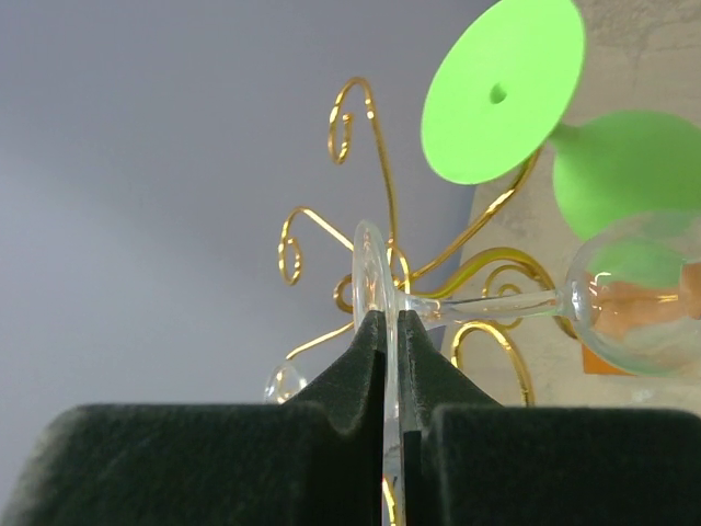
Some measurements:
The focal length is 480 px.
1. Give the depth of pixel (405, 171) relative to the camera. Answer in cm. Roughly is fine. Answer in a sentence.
Along the camera's viewing axis, pixel (405, 171) is 68 centimetres out.
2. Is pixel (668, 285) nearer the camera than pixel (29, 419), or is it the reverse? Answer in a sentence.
Depth-wise, of pixel (668, 285) and pixel (29, 419), the nearer is pixel (668, 285).
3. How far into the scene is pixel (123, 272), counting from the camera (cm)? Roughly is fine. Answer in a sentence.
Pixel (123, 272) has a depth from the camera of 58 centimetres.
